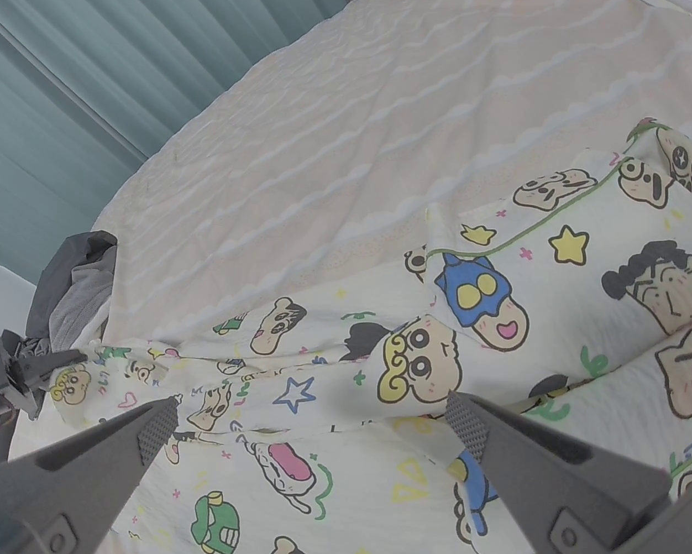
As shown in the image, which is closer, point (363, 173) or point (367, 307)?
point (367, 307)

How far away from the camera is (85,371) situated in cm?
22.3

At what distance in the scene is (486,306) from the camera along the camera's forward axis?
13.4 centimetres

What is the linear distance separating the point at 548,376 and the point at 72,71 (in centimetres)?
181.8

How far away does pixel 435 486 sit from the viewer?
0.387ft

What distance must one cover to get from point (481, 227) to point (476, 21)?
38.8 cm

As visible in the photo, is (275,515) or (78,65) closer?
(275,515)

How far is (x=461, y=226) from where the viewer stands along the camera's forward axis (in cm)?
17.4

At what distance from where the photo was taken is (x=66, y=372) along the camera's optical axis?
0.21 meters

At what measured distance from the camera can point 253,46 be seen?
1.05 metres

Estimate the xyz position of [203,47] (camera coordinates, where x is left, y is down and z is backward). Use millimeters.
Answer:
(625, -1058, -975)

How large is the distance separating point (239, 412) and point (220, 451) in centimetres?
3.7

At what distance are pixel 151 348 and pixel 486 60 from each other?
47.1cm

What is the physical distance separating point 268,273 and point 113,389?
0.688 ft

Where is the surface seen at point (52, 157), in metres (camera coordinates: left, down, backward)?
(1.589, -0.644, -0.989)

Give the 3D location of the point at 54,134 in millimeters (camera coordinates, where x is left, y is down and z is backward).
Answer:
(1502, -741, -912)

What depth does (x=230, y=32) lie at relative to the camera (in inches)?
38.14

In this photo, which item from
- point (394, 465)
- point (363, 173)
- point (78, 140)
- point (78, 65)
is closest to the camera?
point (394, 465)

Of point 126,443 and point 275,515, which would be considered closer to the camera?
point 126,443

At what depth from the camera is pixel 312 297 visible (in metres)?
0.21

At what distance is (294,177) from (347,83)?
0.701ft

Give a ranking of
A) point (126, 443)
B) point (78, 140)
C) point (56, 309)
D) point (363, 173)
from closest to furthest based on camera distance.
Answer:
point (126, 443), point (363, 173), point (56, 309), point (78, 140)

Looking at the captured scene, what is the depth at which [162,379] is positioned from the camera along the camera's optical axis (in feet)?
0.73
